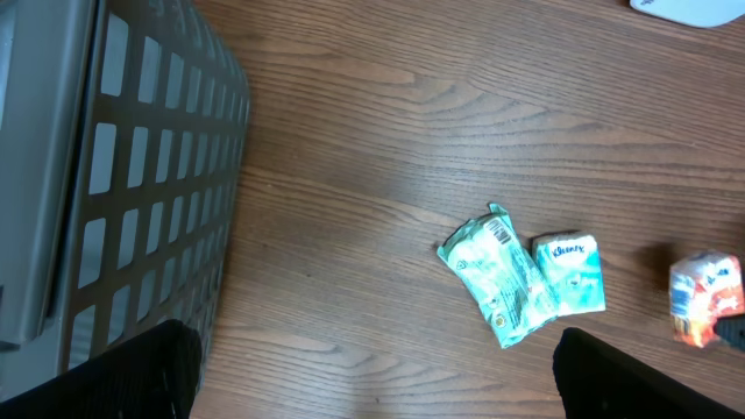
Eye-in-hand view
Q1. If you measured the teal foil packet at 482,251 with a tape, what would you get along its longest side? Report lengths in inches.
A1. Estimated 4.6 in.

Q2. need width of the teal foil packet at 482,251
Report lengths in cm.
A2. I'd say 6.4 cm.

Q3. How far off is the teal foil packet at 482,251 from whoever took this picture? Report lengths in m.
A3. 0.357 m, roughly.

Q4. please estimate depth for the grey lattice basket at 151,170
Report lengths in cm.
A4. Maybe 17.1 cm.

